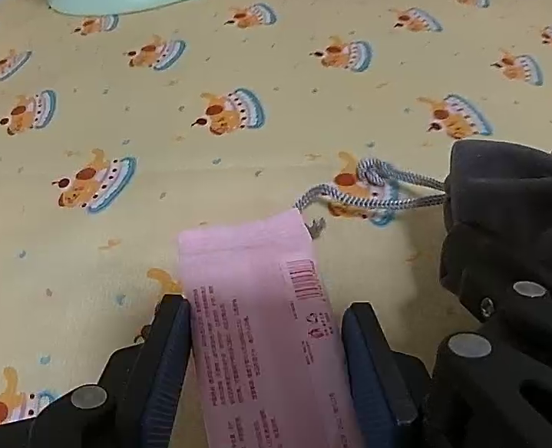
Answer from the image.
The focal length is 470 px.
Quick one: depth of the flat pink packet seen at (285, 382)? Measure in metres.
0.108

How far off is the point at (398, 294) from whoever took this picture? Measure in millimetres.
162

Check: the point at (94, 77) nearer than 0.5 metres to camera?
Yes

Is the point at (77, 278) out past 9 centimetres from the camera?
Yes

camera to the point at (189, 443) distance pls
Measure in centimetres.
12.9

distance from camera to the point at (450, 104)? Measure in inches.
9.2

